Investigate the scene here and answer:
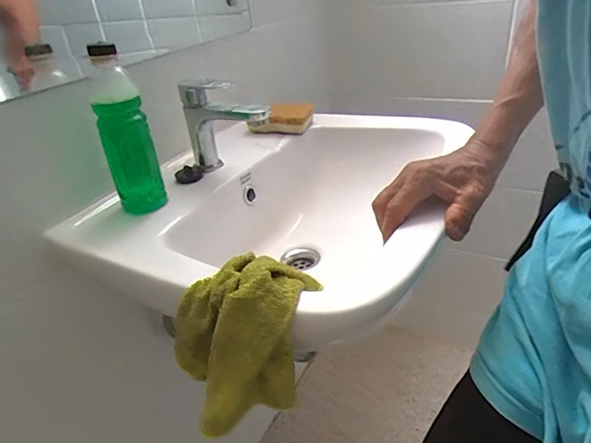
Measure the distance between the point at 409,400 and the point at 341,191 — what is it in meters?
0.70

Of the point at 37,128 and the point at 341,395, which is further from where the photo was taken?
the point at 341,395

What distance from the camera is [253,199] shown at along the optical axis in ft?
2.09

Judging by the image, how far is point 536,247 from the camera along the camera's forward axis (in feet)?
1.29

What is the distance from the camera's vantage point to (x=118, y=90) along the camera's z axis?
46.8 centimetres

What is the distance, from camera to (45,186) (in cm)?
62.4

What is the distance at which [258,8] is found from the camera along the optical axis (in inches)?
31.28

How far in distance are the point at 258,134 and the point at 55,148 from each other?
1.016 feet

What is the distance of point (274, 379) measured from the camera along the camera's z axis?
35.2 cm

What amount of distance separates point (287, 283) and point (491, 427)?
29.2cm

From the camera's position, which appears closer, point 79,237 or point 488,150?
point 488,150

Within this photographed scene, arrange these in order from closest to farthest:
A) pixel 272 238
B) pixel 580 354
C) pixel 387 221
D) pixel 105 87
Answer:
pixel 580 354 < pixel 387 221 < pixel 105 87 < pixel 272 238

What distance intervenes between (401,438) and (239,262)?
90.3cm

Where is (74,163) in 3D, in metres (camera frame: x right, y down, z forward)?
(-0.325, -0.086, 0.624)

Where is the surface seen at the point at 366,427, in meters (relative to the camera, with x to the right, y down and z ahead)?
(0.179, 0.518, 1.077)

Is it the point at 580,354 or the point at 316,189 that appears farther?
the point at 316,189

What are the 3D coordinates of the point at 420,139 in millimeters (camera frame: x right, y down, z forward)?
(203, -133, 693)

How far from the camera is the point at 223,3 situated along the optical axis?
1.28 metres

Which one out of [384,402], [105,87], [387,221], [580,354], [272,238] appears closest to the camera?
[580,354]

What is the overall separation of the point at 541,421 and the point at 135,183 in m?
0.47

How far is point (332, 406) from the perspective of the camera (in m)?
1.10

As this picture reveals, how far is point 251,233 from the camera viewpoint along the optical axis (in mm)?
630

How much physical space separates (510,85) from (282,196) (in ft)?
1.16
